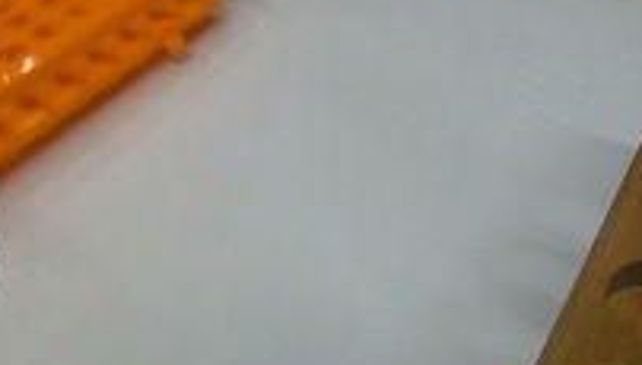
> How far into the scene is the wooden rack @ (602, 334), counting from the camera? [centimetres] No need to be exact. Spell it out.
Fourteen centimetres
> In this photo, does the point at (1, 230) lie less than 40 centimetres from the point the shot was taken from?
Yep
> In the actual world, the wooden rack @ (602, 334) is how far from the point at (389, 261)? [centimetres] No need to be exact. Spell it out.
Thirteen centimetres
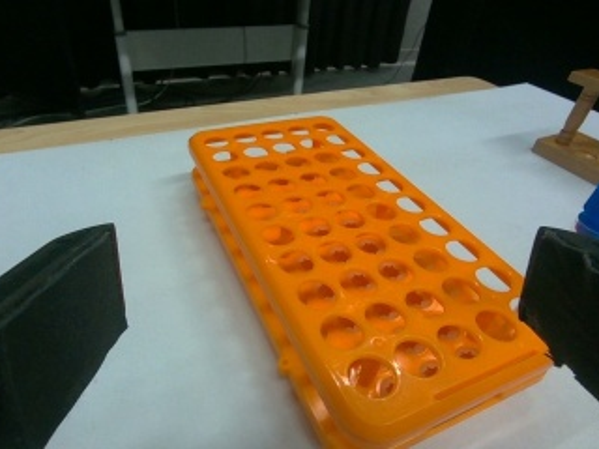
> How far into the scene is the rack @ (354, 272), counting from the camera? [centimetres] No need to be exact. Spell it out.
Twenty centimetres
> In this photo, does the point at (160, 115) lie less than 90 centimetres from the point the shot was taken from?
Yep
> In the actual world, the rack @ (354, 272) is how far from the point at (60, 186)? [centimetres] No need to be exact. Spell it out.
Twenty-five centimetres
